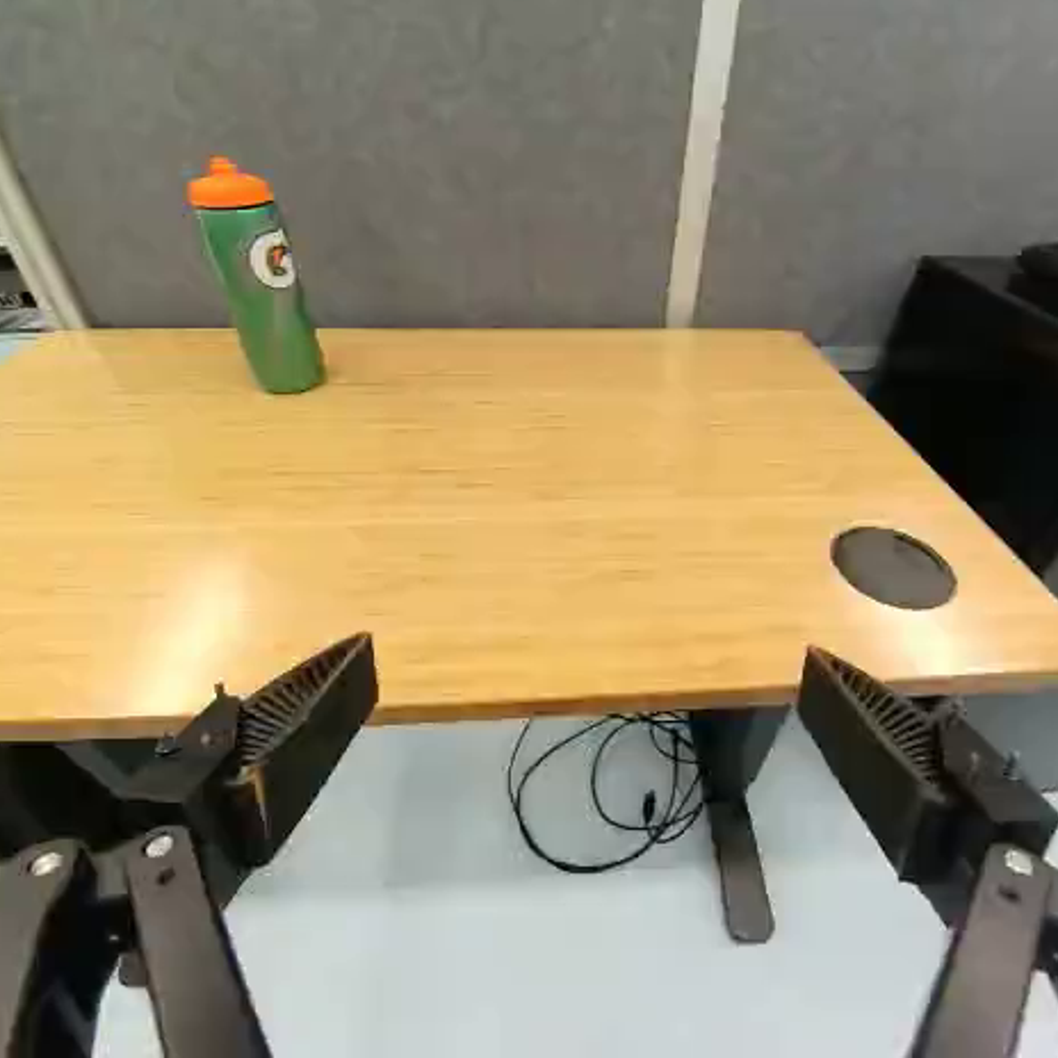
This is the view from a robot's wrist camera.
What is the direct line distance between the wooden table and the grey partition?
Answer: about 44.6 centimeters
Compared to 10 centimeters, is the green bottle wider? Write 1 for yes and 0 for no.
Answer: 0
Tell me the distance from the viewpoint to the green bottle.
Answer: about 55.5 centimeters
